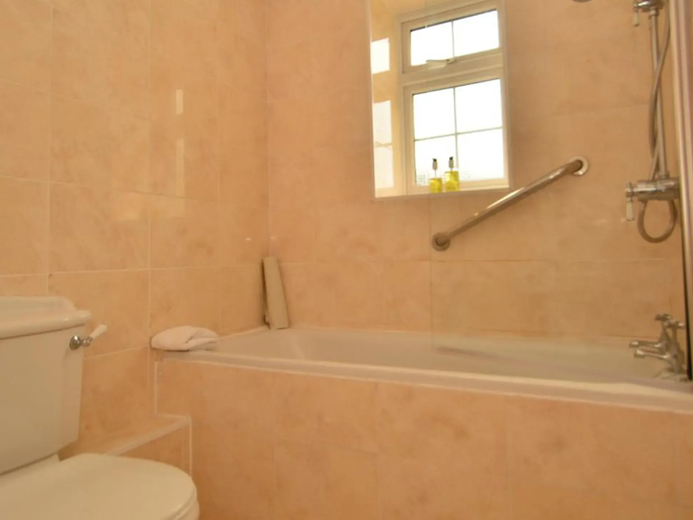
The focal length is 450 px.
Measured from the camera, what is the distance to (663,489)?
1.05m

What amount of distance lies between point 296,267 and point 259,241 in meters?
0.24

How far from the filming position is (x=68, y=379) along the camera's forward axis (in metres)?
1.36

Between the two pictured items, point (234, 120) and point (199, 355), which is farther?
point (234, 120)

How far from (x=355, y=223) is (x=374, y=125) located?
0.49 metres

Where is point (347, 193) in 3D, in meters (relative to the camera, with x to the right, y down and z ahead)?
(0.01, -0.34, 2.24)

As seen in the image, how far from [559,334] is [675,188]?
58 centimetres

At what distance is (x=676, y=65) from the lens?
1036 millimetres

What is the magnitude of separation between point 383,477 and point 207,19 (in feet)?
6.71

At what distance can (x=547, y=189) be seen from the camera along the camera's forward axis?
5.61 ft

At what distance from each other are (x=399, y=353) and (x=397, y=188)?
75cm

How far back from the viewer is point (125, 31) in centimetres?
169

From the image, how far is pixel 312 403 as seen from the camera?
1.48 meters

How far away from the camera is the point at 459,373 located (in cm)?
131

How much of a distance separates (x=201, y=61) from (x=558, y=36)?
5.07 feet

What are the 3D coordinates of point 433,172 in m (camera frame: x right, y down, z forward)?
(0.40, -0.40, 2.00)

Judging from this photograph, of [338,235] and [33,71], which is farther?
[338,235]

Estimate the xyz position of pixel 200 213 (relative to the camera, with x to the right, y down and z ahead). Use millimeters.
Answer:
(-653, -219, 2031)

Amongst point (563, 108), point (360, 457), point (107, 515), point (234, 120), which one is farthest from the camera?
point (234, 120)

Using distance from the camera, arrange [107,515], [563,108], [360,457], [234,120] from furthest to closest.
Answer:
[234,120] > [563,108] > [360,457] > [107,515]

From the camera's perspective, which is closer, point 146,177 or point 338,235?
point 146,177

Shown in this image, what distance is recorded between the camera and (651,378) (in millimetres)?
1135

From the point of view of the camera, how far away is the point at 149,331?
70.9 inches
